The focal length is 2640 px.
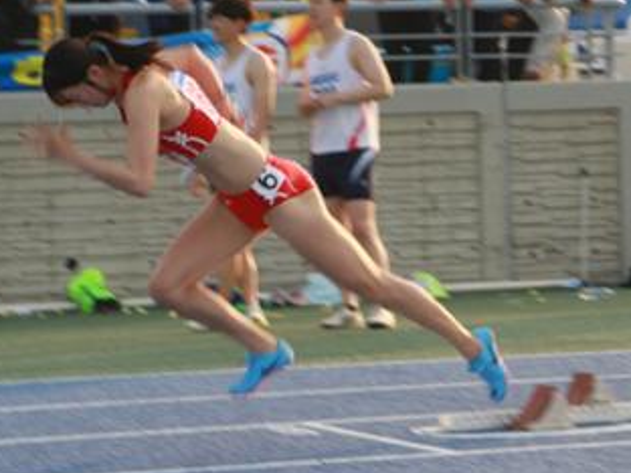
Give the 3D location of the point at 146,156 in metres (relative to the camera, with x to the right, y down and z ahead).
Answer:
(-0.66, -0.31, 10.27)

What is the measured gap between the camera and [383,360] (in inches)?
581

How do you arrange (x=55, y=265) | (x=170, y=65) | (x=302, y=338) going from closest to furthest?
(x=170, y=65) < (x=302, y=338) < (x=55, y=265)

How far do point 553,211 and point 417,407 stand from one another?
9026 millimetres

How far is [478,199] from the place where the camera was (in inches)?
824

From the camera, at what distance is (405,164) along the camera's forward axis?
2067 centimetres

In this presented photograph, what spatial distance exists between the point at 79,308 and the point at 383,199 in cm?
267

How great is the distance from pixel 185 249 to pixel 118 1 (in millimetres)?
9328

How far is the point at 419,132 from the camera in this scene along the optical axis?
20.7 meters

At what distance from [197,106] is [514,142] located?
34.4 feet

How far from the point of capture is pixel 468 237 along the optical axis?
2089cm

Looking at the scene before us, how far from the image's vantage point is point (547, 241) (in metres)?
21.2

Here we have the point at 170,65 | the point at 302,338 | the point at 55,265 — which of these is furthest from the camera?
the point at 55,265

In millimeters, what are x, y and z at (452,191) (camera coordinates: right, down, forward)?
(1077, -359, 20847)

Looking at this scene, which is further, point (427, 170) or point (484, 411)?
point (427, 170)

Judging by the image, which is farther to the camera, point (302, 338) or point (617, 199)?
point (617, 199)

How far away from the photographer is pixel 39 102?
1934 cm

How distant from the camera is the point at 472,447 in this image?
10.7m

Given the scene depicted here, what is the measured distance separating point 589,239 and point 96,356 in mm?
6850

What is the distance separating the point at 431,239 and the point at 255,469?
35.1 feet

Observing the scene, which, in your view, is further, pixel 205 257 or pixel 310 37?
pixel 310 37

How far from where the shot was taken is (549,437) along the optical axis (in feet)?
35.9

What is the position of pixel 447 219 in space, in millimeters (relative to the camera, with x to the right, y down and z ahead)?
(1044, -135, 20826)
